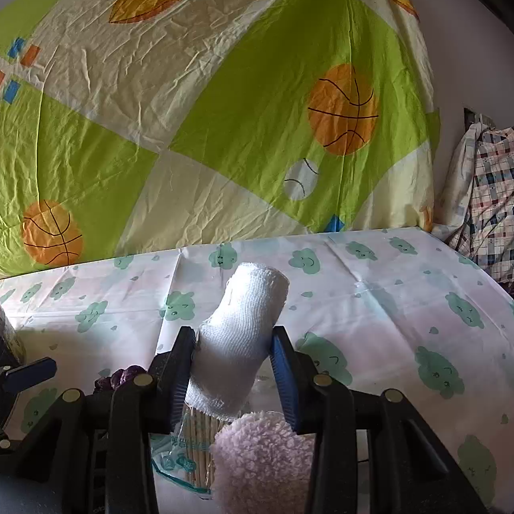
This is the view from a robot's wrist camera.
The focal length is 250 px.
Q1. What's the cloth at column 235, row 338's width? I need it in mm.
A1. 33 millimetres.

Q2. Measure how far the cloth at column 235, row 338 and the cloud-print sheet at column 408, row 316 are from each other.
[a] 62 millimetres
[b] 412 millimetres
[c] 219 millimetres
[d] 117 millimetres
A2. c

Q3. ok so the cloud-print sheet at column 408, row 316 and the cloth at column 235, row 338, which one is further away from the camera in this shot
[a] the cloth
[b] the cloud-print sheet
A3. b

